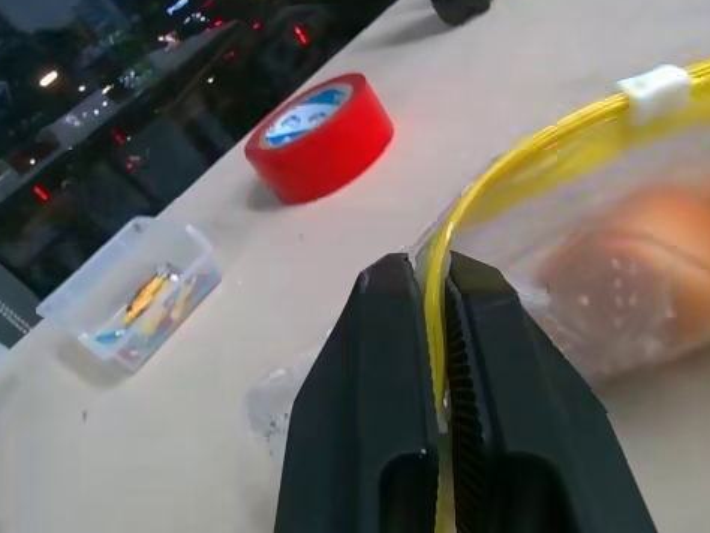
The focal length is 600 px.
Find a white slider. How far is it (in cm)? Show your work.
Pixel: (655, 90)
Opposite edges: (629, 104), (689, 80)
Apparent size = √((689 - 629)² + (104 - 80)²) = 65 px
Physical size ≈ 1.3 cm
Distance = focal length · physical size / apparent size = 600 · 1.3 / 65 = 12.0 cm
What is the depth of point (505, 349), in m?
0.070
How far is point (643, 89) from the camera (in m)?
0.118
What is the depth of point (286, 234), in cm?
41.0
